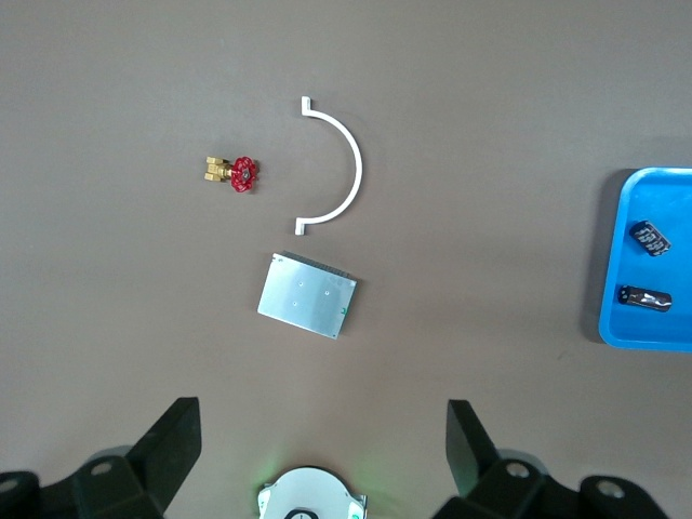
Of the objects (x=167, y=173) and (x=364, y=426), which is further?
(x=364, y=426)

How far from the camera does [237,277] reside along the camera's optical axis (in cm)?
67.2

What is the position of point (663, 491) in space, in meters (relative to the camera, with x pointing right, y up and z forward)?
(0.521, -0.378, 0.693)

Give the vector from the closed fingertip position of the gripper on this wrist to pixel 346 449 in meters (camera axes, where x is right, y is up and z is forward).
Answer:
(0.005, -0.258, 0.558)

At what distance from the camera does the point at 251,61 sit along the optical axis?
60.0cm

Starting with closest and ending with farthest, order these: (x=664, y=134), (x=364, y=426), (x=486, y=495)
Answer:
(x=486, y=495) < (x=664, y=134) < (x=364, y=426)

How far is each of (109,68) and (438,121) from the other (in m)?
0.49

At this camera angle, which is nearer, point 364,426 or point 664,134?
point 664,134

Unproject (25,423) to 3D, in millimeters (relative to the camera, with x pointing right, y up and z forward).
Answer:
(-594, -292, 762)

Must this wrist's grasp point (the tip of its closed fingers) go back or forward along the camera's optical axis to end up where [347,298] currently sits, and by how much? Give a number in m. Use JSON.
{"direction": "forward", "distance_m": 0.462}

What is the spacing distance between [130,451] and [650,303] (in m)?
0.69

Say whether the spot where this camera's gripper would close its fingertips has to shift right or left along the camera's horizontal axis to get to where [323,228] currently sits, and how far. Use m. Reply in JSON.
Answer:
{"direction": "left", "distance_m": 0.029}

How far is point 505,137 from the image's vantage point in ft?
1.96

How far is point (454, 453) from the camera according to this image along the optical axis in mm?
139

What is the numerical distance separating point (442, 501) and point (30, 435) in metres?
0.76

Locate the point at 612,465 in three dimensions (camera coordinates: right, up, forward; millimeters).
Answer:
(437, -335, 690)

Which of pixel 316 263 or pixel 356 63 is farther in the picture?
pixel 316 263

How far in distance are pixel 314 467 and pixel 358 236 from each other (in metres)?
0.42

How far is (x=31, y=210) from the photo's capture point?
0.68m

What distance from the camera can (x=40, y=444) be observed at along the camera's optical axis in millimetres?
771

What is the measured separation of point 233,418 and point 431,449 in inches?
13.65

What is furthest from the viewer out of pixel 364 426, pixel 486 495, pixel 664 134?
pixel 364 426

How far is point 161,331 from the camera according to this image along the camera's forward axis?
70.3 centimetres

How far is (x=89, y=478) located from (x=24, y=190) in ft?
2.46

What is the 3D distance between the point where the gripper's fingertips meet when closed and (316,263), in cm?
49.7

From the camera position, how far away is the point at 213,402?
72.4 centimetres

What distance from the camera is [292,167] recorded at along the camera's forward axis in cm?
62.8
